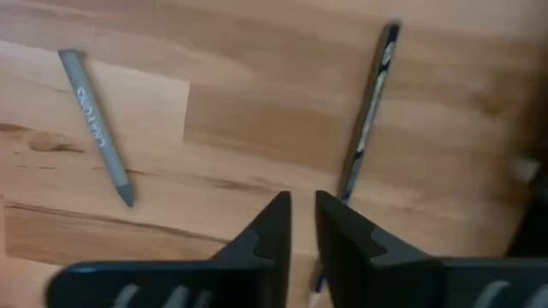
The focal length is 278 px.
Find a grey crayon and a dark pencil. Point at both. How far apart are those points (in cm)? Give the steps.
Grey crayon: at (97, 124), depth ≈ 15.7 cm
Dark pencil: at (368, 111), depth ≈ 15.0 cm
Difference across the image ≈ 15.3 cm
Depth difference = 15.7 - 15.0 = 0.7 cm
Distance = √(difference across the image² + depth difference²) = √(15.3² + 0.7²) = 15.3 cm
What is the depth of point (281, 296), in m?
0.066
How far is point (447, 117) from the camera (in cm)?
14.8
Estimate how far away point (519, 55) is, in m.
0.138
